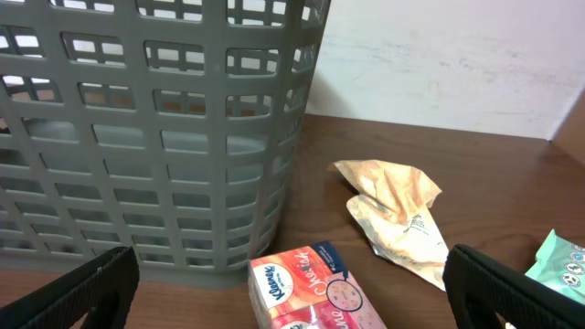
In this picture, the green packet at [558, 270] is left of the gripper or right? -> right
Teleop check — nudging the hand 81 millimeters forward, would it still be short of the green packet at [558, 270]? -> yes
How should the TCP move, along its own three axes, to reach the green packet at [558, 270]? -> right 262 millimeters, down 145 millimeters and forward 149 millimeters
